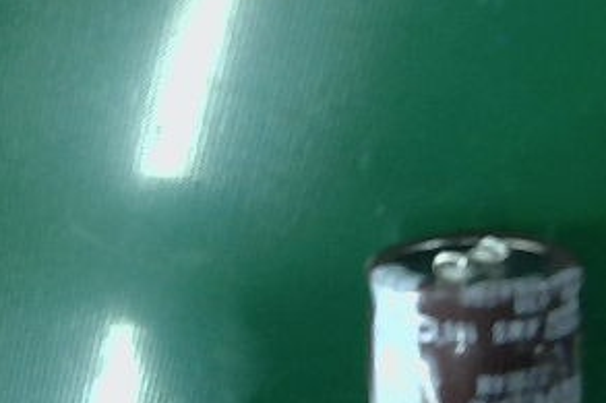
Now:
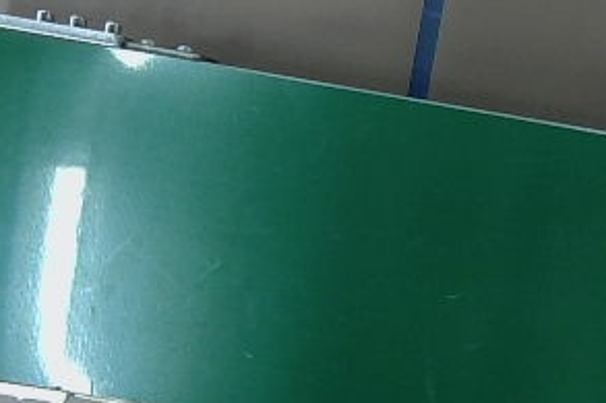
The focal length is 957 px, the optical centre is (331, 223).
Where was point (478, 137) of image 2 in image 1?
out of view
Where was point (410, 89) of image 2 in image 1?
out of view
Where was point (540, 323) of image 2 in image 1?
out of view
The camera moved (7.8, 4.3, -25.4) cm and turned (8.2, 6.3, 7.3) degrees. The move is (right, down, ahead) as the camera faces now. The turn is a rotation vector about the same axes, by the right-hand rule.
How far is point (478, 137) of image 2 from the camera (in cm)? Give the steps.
Match in image 1: out of view, so can't triangulate
Estimated depth ≈ 40.6 cm
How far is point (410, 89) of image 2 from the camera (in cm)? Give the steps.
Match in image 1: out of view, so can't triangulate
Estimated depth ≈ 47.3 cm
